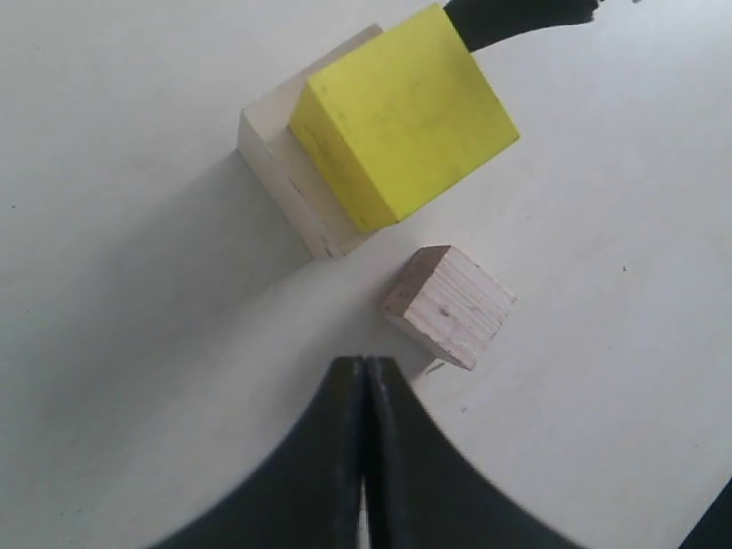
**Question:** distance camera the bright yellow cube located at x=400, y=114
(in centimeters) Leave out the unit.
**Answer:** 20.2

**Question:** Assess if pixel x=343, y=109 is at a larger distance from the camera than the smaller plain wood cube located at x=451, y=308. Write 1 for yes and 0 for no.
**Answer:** 0

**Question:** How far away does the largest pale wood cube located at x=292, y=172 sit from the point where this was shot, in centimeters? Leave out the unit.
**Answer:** 25.4

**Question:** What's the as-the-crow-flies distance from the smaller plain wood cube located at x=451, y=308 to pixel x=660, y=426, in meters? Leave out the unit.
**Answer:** 0.202

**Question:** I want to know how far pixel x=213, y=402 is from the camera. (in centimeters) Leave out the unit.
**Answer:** 31.8

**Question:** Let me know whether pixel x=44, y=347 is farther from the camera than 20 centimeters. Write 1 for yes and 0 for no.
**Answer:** 1

